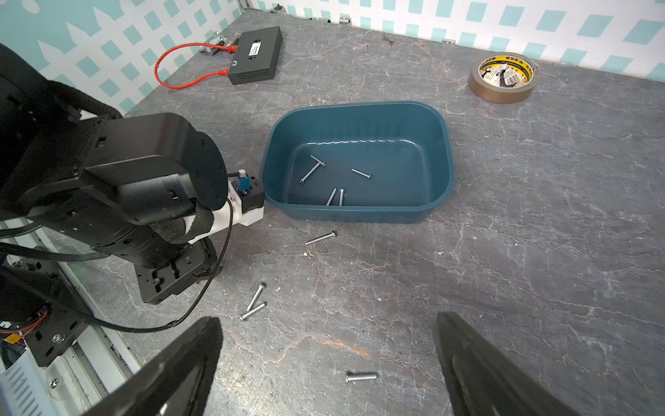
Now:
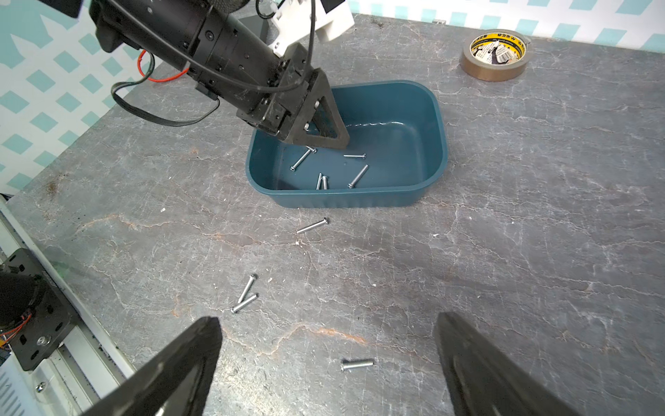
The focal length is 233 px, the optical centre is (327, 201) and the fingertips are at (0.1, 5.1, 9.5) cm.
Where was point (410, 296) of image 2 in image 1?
[414, 312]
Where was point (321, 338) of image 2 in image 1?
[326, 349]
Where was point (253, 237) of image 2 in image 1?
[263, 246]
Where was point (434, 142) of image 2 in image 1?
[441, 163]
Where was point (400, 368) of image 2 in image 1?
[402, 383]
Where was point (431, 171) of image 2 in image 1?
[438, 192]
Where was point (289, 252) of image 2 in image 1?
[297, 262]
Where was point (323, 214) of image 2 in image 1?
[331, 226]
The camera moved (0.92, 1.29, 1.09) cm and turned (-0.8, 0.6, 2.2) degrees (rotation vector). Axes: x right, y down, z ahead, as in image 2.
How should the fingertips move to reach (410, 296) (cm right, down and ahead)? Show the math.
Match in image 1: (414, 312)
Lens distortion: small
With the camera's turn undone = (414, 312) rotated by (0.8, -0.6, -2.2) degrees = (415, 304)
Shift in y = 304 - 296 = 8 px, too small to triangulate
Depth by eye ~ 26.4 cm
Right of the camera ~ 9.4 cm
Down from the camera ~ 10.1 cm
From the fingertips = (right, down, depth) - fingertips = (9.4, 10.1, 26.4) - (0.1, 5.1, 9.5) = (9.3, 5.0, 16.9) cm
Between the fingers? no
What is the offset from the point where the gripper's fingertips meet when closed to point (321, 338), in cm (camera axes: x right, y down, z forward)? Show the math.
Match in image 1: (326, 349)
Lens distortion: small
With the camera's turn undone = (326, 349) rotated by (0.8, -0.6, -2.2) degrees = (329, 344)
Shift in x = 329 - 321 = 8 px, too small to triangulate
Depth by eye ~ 26.0 cm
Right of the camera ~ -0.7 cm
Down from the camera ~ 14.3 cm
From the fingertips = (right, down, depth) - fingertips = (-0.7, 14.3, 26.0) - (0.1, 5.1, 9.5) = (-0.8, 9.2, 16.5) cm
Between the fingers? no
